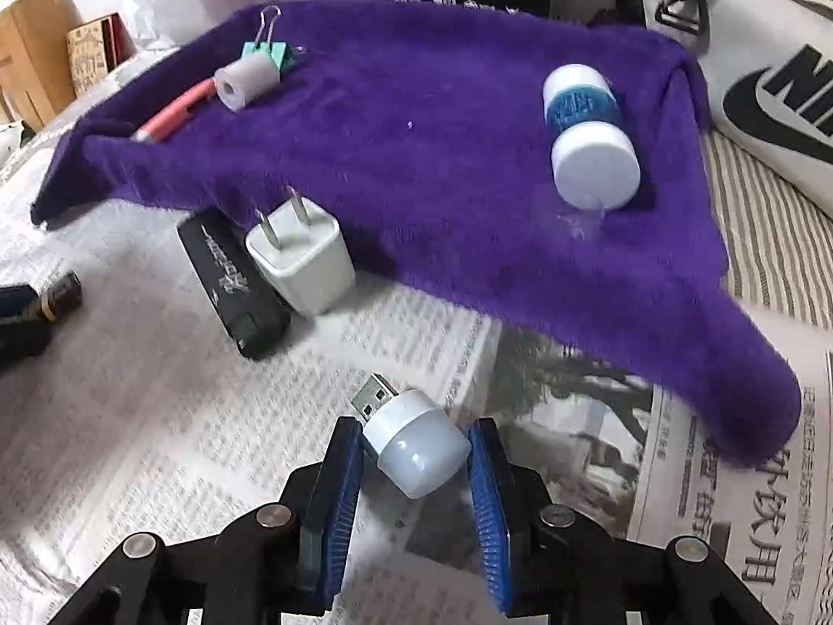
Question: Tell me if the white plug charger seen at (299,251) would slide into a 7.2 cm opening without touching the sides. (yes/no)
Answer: yes

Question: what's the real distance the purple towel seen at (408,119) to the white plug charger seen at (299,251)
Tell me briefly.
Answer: ~12.0 cm

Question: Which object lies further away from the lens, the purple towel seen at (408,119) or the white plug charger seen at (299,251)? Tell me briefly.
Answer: The purple towel, I'd say.

